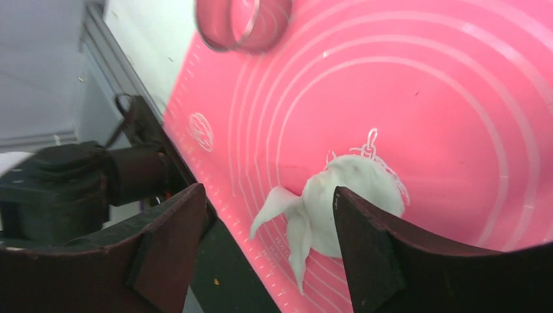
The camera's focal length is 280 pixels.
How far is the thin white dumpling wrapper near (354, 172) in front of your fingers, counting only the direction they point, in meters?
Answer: 0.029m
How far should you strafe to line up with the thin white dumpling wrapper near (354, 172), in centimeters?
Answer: right 5.6cm
